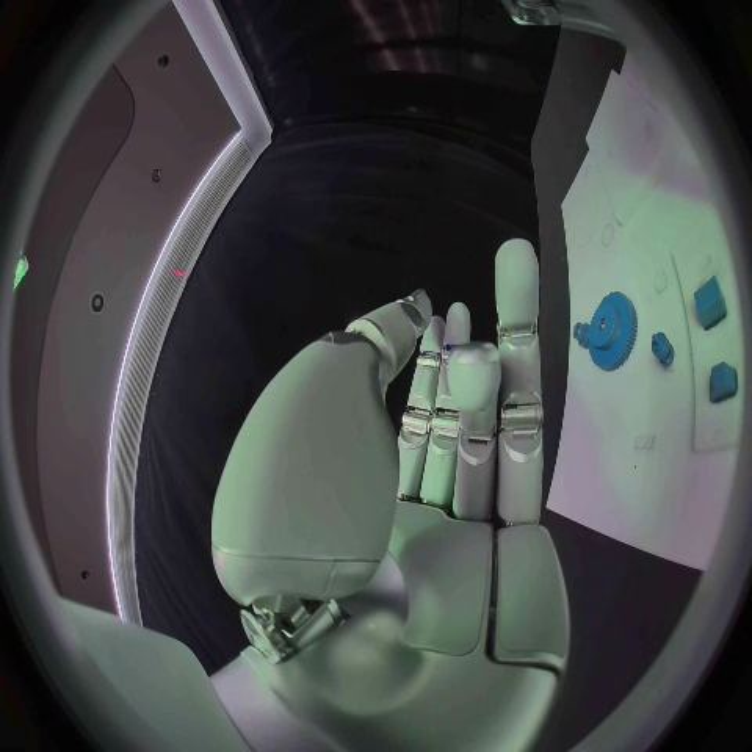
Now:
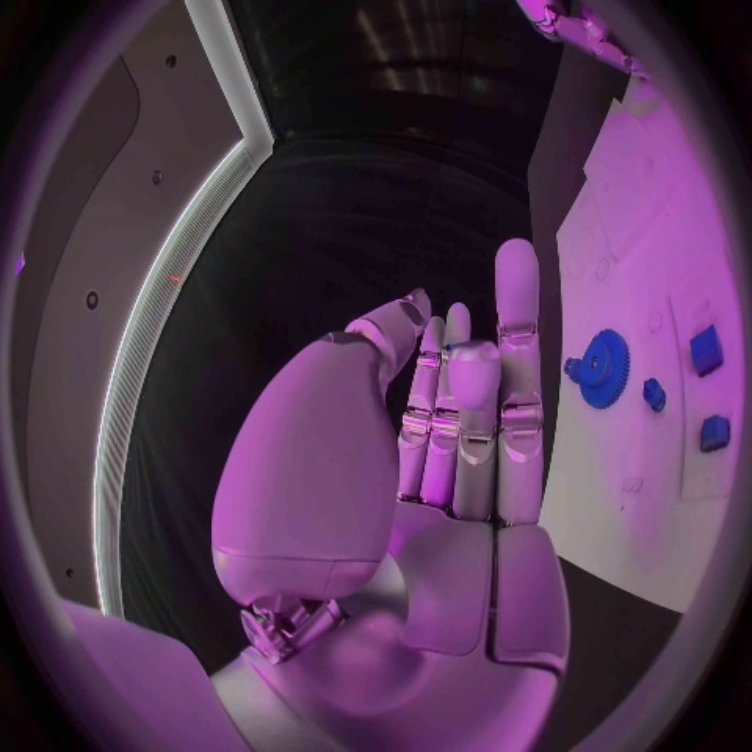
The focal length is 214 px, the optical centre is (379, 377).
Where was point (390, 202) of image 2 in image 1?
[393, 183]
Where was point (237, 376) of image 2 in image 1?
[245, 365]
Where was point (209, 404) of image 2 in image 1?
[218, 395]
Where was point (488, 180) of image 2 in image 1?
[490, 157]
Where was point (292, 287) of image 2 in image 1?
[297, 273]
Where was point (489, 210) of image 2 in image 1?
[492, 187]
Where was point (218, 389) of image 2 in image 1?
[227, 379]
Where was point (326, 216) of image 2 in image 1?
[328, 201]
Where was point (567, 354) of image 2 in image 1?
[576, 320]
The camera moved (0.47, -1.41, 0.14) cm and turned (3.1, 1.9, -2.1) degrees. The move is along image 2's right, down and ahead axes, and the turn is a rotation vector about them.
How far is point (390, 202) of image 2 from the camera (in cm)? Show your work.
Match in image 1: (393, 183)
Lens distortion: too large to triangulate
Depth ≈ 71.4 cm
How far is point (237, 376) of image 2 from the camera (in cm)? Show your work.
Match in image 1: (245, 365)
Lens distortion: too large to triangulate
Depth ≈ 65.6 cm
